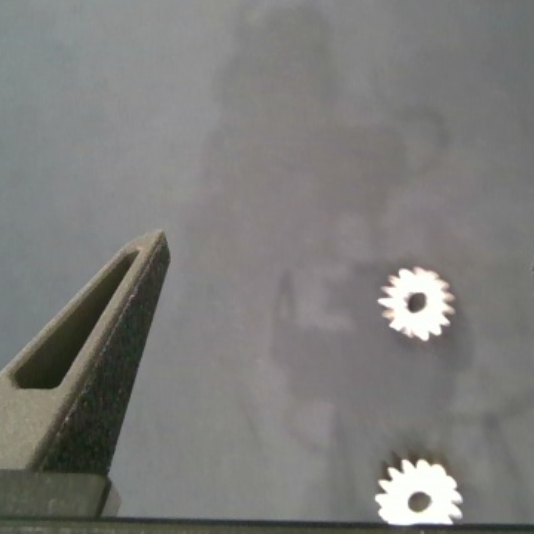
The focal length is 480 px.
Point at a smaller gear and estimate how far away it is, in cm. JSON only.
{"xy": [419, 502], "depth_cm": 29.7}
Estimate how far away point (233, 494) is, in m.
0.33
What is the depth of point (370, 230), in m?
0.32
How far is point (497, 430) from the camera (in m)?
0.31
